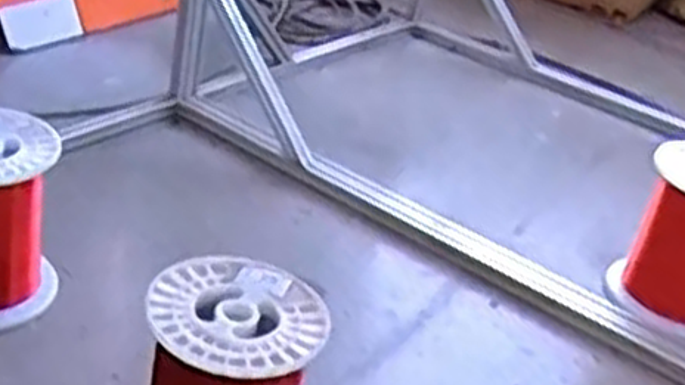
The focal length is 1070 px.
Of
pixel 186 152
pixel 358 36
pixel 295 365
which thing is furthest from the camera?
pixel 358 36

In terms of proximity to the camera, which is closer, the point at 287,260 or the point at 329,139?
the point at 287,260

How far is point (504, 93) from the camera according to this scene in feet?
7.651

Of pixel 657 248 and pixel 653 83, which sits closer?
pixel 657 248

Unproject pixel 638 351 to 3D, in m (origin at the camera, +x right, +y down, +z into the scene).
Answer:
(0.410, 0.222, 1.605)

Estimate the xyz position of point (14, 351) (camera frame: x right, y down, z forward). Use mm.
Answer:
(-421, 207, 1341)

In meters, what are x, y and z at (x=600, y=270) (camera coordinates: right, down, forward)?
(0.402, 0.122, 1.791)

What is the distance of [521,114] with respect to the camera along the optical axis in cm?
226.7

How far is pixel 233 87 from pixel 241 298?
889 mm

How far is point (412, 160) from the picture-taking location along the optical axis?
199.3 cm

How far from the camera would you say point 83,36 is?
2207 millimetres

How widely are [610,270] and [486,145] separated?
0.461m

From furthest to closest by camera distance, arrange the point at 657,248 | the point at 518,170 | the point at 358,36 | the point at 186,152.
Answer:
the point at 358,36
the point at 518,170
the point at 186,152
the point at 657,248

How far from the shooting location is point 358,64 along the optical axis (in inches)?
93.03

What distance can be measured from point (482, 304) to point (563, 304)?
0.417ft

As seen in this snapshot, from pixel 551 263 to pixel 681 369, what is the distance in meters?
0.277

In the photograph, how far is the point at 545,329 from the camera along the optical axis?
63.43 inches

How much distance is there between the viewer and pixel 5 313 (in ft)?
4.515

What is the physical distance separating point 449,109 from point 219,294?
1.189m

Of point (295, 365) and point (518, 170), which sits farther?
point (518, 170)

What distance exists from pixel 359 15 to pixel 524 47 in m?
0.386

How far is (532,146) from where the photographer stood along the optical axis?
2164 millimetres

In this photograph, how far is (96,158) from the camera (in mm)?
1812
